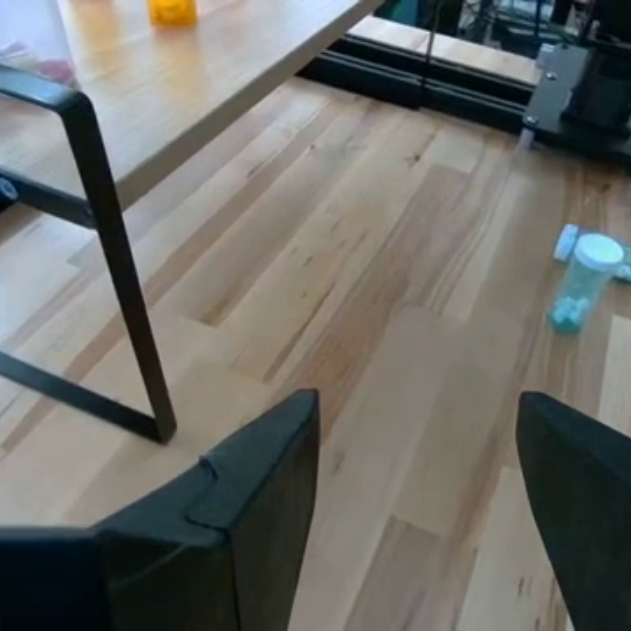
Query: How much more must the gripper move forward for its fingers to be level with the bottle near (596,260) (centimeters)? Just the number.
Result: 22.2
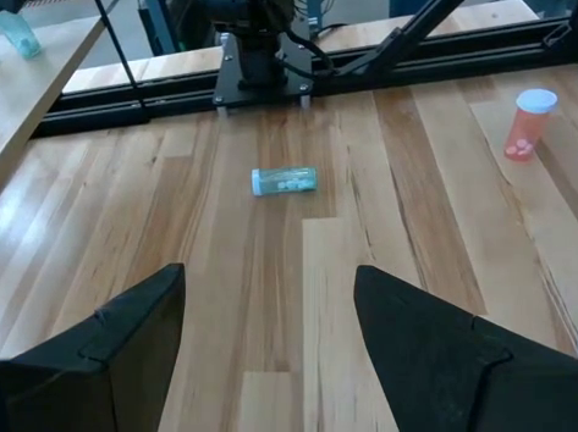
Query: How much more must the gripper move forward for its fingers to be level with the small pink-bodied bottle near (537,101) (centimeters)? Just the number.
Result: 24.8
